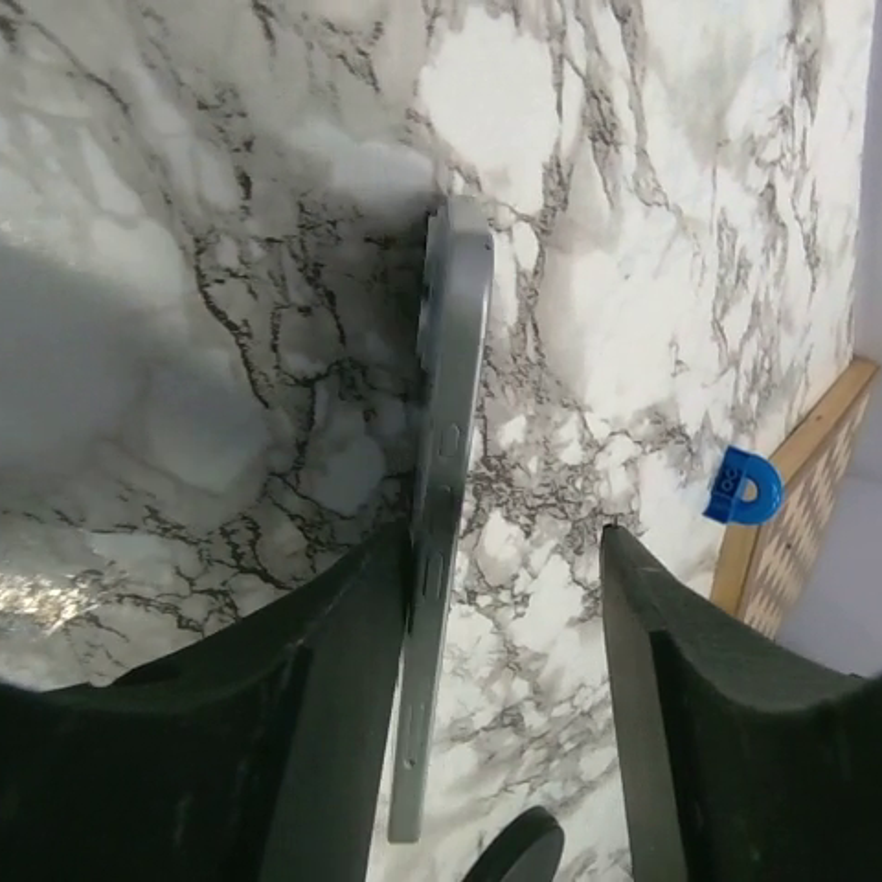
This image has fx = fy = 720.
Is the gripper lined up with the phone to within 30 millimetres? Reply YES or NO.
NO
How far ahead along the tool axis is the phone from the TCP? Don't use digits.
thirty-six millimetres
